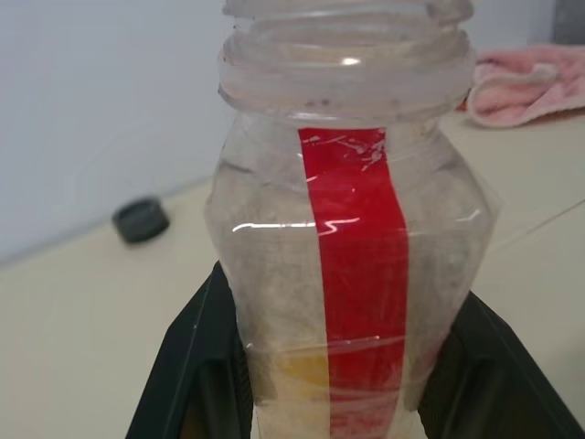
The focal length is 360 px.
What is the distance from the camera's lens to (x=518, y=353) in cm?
6.3

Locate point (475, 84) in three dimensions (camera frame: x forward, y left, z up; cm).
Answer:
(52.4, -26.2, 19.8)

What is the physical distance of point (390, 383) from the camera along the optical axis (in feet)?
0.21

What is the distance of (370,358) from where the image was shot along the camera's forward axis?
0.203 ft

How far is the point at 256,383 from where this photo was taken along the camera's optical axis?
0.07 meters

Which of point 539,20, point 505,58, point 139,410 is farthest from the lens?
point 539,20

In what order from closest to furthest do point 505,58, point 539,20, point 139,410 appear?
point 139,410
point 505,58
point 539,20

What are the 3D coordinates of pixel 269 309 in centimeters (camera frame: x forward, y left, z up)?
(6.2, 0.5, -1.5)

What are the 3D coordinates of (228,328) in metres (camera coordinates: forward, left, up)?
(0.063, 0.012, -0.019)

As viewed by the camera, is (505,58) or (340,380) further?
(505,58)

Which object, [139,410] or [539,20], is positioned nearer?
[139,410]

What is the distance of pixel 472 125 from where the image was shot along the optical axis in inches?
19.87

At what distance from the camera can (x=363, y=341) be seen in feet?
0.20

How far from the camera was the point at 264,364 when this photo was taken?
0.07 meters

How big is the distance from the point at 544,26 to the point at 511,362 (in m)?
1.01

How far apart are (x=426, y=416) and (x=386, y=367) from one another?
0.02 meters

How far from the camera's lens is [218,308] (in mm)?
67

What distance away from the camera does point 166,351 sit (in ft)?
0.20

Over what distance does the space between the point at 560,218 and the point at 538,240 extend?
37mm
